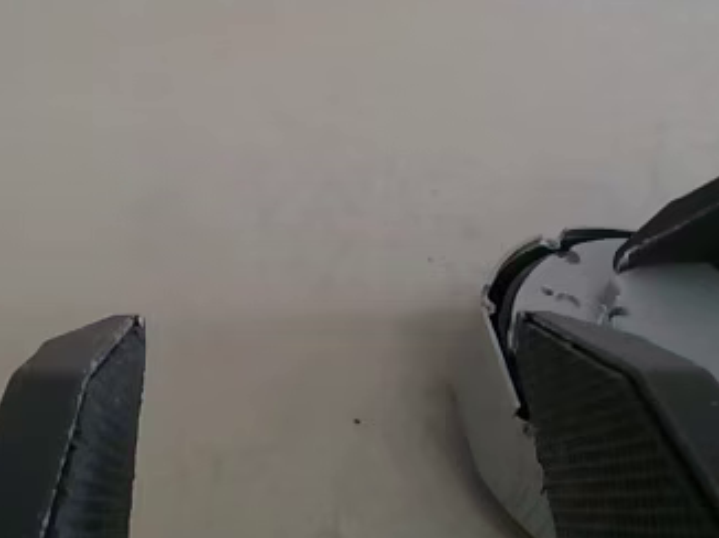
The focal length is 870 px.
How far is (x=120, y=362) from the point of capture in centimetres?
9.1

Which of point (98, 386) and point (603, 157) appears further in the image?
point (603, 157)

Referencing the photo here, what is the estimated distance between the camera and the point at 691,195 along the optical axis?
9.06 inches

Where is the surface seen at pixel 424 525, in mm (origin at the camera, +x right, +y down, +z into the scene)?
(14, 56, 191)

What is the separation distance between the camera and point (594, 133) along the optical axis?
33.4 cm

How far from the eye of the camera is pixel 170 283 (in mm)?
227

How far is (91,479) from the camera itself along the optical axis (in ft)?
0.236

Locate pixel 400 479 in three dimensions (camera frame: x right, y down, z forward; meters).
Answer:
(0.009, 0.047, 0.199)

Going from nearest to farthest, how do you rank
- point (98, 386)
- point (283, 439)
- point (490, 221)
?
1. point (98, 386)
2. point (283, 439)
3. point (490, 221)

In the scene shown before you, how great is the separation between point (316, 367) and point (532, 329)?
117 millimetres

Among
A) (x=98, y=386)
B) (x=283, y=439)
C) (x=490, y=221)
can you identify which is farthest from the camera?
(x=490, y=221)

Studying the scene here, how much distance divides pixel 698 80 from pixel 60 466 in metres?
0.373

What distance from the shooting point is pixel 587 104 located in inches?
13.77

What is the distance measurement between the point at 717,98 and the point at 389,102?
0.147 meters

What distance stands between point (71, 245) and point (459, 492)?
11.8 cm

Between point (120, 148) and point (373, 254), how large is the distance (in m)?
0.085

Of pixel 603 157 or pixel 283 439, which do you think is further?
pixel 603 157

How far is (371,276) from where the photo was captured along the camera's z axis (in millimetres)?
247

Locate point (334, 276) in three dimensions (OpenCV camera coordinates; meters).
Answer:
(-0.007, 0.002, 0.243)

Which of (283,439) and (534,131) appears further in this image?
(534,131)

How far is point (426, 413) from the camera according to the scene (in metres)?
0.215

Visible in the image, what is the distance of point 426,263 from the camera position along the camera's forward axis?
0.256 meters

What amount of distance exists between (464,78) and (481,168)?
60 millimetres
